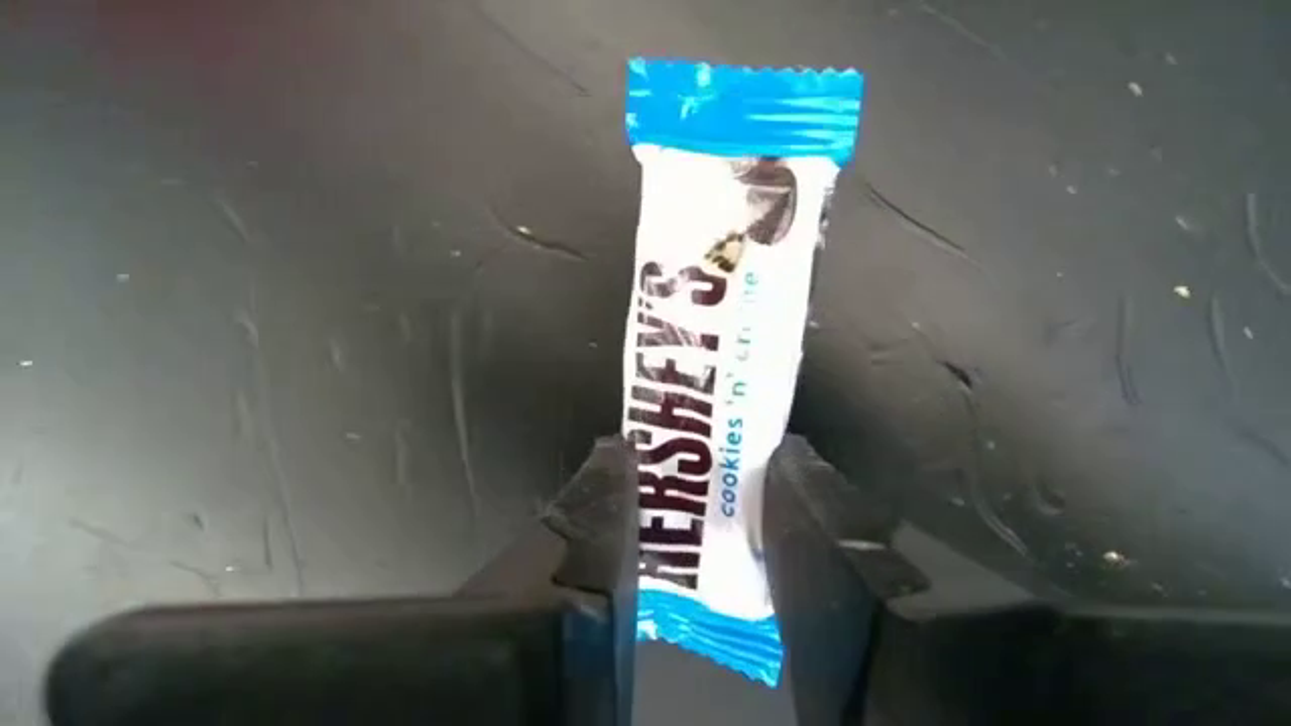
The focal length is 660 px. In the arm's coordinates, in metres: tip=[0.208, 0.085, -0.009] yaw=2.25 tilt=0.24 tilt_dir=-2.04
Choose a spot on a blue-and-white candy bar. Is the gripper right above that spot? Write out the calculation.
Blue-and-white candy bar: pixel (725, 303)
Where the gripper would land: (708, 469)
Error right in the image ≈ 0.002 m
Error up in the image ≈ 0.028 m
Image right, in the arm's axes = (cos(yaw), sin(yaw)) = (cos(2.25), sin(2.25)) = (-0.628, 0.778)
Image up, in the arm's axes = (-sin(yaw), cos(yaw)) = (-0.778, -0.628)
Move = error right · image right + error up · image up = 0.002 · (-0.628, 0.778) + 0.028 · (-0.778, -0.628) = (-0.023, -0.016) m
Target = tip + move = (0.208, 0.085) + (-0.023, -0.016) = (0.185, 0.069) m
Distance to move = √((-0.023)² + (-0.016)²) = 0.028 m
Lined up (within 0.02 m)? 0.028 ≥ 0.02, so no
